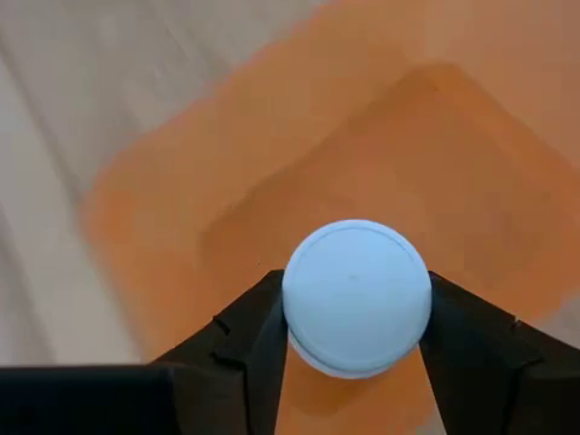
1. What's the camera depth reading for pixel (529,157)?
7.0 inches.
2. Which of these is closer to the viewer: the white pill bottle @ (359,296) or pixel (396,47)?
The white pill bottle @ (359,296).
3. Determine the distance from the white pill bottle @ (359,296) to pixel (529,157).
5.5 inches.
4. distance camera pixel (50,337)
7.9 inches.
